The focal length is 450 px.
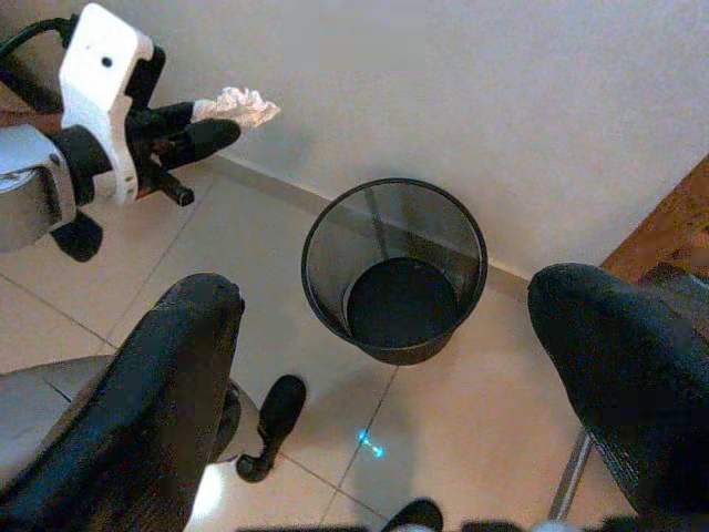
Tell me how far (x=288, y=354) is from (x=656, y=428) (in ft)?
2.614

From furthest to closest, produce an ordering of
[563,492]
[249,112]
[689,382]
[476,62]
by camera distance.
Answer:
1. [563,492]
2. [476,62]
3. [249,112]
4. [689,382]

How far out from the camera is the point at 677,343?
6.6cm

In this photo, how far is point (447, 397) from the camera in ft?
2.449

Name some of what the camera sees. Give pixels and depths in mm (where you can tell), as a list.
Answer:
- tissue [234,105]: 351 mm
- round black mesh bin [332,276]

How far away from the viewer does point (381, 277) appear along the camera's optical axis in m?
0.826

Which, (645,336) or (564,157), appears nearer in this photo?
(645,336)

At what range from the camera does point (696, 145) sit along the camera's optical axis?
388 mm

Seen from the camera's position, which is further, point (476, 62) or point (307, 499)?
point (307, 499)

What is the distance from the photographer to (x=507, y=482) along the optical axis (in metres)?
0.681

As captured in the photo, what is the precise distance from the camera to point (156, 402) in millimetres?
64

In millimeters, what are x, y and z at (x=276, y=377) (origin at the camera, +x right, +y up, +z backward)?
(-142, -215, -817)

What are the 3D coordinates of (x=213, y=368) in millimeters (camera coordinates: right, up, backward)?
(-27, -21, -84)

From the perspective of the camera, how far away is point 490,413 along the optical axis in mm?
724

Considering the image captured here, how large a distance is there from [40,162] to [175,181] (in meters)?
0.090

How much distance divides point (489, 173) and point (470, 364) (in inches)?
13.80

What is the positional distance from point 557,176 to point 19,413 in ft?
1.743

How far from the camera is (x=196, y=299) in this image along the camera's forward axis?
0.263 ft
